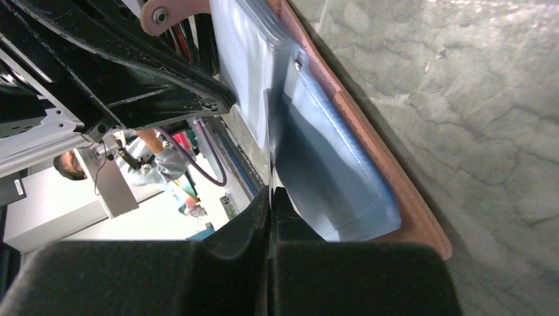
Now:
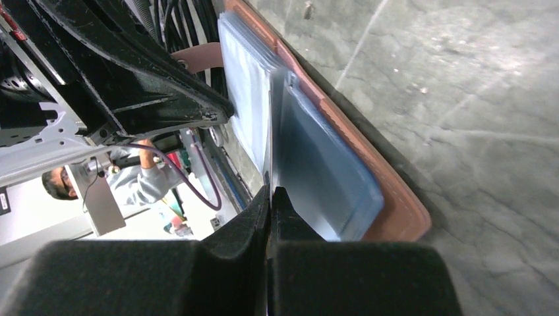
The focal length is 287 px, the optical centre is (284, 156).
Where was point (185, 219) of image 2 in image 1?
[198, 200]
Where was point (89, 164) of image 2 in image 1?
[98, 148]
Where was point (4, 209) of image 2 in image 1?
[20, 194]
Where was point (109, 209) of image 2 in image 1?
[121, 192]
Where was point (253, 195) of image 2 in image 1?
[254, 166]
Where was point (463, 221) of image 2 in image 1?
[489, 156]
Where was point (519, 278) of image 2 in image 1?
out of view
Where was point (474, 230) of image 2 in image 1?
[504, 165]
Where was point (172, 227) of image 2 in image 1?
[186, 208]
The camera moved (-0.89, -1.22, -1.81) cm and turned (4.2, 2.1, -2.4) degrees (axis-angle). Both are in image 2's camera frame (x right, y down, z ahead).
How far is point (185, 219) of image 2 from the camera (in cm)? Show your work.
In image 1: (198, 200)
Lens distortion: small
Without the rotation = (198, 200) rotated by (-4.2, -2.1, 2.4) degrees = (183, 218)
Shift in x = 183 - 185 = -2 px, too small to triangulate
Estimated depth ≈ 327.9 cm
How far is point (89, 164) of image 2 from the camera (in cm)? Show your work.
In image 1: (98, 148)
Lens distortion: small
Without the rotation = (98, 148) rotated by (-4.2, -2.1, 2.4) degrees = (83, 161)
Shift in x = 83 - 89 = -6 px, too small to triangulate
Estimated depth ≈ 96.1 cm
